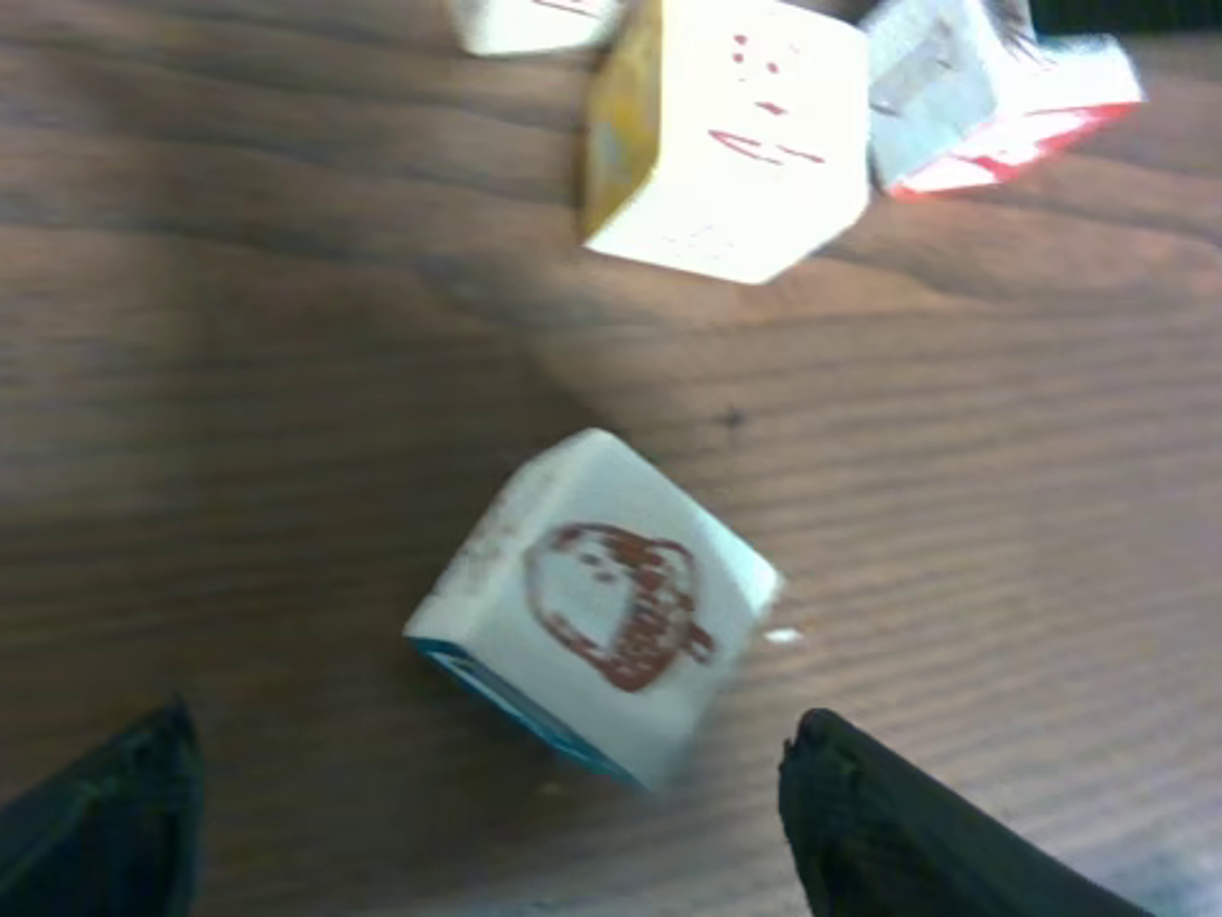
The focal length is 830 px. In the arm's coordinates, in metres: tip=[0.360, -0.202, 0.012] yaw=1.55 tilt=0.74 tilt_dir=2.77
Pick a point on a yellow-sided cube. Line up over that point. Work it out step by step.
Yellow-sided cube: pixel (729, 92)
Going straight down, the gripper lands at: (441, 734)
Gap right in the image ≈ 0.030 m
Gap up in the image ≈ 0.087 m
Image right, in the arm's axes = (cos(yaw), sin(yaw)) = (cos(1.55), sin(1.55)) = (0.021, 1.000)
Image up, in the arm's axes = (-sin(yaw), cos(yaw)) = (-1.000, 0.021)
Move = gap right * image right + gap up * image up = 0.030 * (0.021, 1.000) + 0.087 * (-1.000, 0.021) = (-0.086, 0.032) m
Goal = tip + move = (0.360, -0.202) + (-0.086, 0.032) = (0.274, -0.170) m
Distance to move = sqrt((-0.086)^2 + 0.032^2) = 0.092 m
Already lined up (within 0.02 m)? 0.092 >= 0.02, so no
